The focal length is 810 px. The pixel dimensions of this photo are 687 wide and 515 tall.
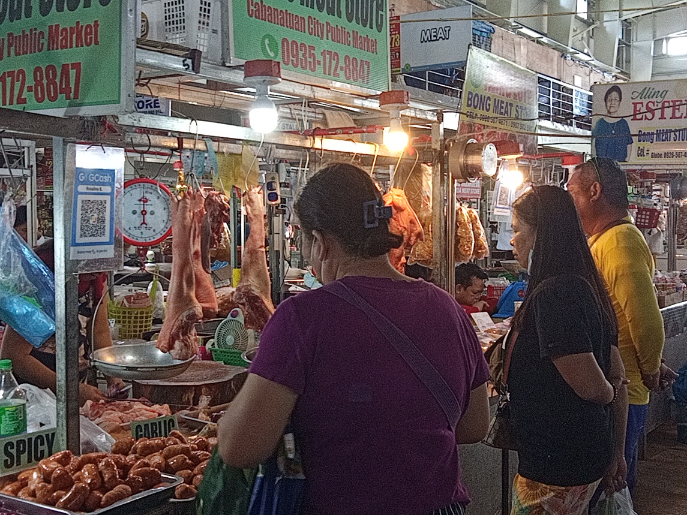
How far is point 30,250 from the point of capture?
3.15m

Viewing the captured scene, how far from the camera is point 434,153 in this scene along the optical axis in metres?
5.25

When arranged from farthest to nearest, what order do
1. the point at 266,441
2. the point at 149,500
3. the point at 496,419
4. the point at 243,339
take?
1. the point at 243,339
2. the point at 496,419
3. the point at 149,500
4. the point at 266,441

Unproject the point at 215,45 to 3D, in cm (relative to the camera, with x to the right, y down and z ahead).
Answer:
(-66, -109, 416)

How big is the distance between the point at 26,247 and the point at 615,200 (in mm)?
2634

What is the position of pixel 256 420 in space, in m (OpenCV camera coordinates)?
(-0.20, 0.37, 1.82)

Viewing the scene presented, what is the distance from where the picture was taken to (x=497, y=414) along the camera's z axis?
10.8 feet

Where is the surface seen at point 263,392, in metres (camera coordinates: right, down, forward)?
(-0.18, 0.30, 1.81)

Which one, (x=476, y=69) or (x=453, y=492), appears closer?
(x=453, y=492)

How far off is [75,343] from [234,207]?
18.2 feet

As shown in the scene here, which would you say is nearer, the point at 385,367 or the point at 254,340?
the point at 385,367

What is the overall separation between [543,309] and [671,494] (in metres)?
3.90

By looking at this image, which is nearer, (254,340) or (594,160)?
(594,160)

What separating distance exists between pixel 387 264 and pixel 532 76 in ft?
14.4

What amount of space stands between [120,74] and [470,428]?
1514mm

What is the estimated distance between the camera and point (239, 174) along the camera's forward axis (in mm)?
4990

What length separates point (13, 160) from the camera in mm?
8362

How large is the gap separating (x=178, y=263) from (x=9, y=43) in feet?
7.39

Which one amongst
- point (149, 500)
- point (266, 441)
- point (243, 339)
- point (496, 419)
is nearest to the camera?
point (266, 441)

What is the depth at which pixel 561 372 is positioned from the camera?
283 cm

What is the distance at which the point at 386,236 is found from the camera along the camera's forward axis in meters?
2.05

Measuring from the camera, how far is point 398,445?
75.8 inches

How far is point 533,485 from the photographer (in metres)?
2.96
